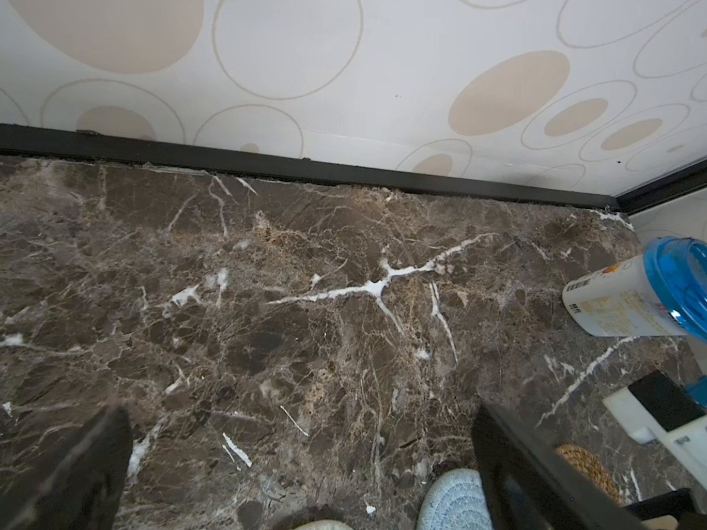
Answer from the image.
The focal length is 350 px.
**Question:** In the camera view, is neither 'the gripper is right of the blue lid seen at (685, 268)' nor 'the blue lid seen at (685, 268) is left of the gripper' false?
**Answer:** No.

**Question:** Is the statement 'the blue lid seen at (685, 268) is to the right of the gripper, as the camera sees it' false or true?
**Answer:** True.

